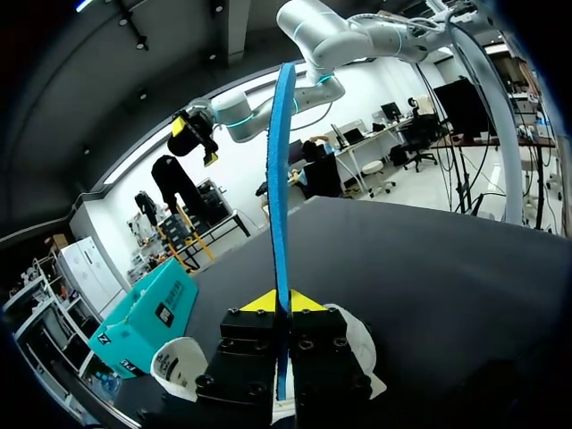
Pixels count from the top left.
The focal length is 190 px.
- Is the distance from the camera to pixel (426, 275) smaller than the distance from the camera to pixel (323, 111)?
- yes
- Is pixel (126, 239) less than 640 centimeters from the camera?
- yes
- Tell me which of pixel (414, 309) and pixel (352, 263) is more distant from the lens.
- pixel (352, 263)
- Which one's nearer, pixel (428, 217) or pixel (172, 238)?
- pixel (428, 217)
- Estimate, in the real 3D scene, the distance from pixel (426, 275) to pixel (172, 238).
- 297.6 centimeters
